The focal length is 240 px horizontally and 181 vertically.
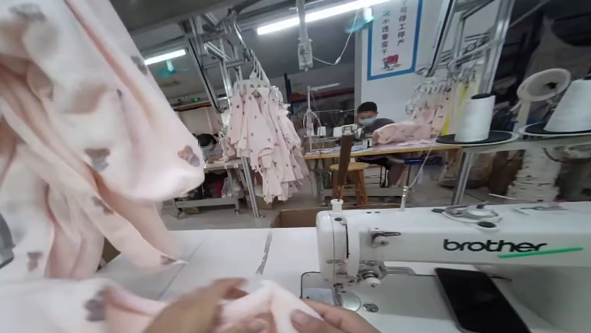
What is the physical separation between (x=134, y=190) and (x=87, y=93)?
0.505 ft

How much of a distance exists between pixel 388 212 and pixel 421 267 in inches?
10.38

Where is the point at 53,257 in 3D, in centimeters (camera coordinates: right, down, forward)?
(-38.8, 18.7, 28.0)

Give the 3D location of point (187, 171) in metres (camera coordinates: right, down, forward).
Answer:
(-0.159, 0.007, 0.336)

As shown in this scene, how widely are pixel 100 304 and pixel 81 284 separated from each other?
3.0 centimetres

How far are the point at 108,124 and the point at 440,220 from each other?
0.430m

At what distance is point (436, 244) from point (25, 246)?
23.30 inches

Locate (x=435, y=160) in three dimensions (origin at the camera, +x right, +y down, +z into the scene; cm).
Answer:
(120.8, -2.4, 253.8)

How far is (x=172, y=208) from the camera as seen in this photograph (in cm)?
237.1

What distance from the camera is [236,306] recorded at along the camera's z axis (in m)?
0.173

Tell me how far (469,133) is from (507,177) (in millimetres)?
2761

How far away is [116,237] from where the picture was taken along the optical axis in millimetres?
308

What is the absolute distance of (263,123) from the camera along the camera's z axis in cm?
188.8

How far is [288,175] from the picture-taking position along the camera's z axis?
210.6 cm

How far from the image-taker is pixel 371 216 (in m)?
0.346

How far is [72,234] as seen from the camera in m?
0.299

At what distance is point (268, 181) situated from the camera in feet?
6.750

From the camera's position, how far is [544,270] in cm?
36.9
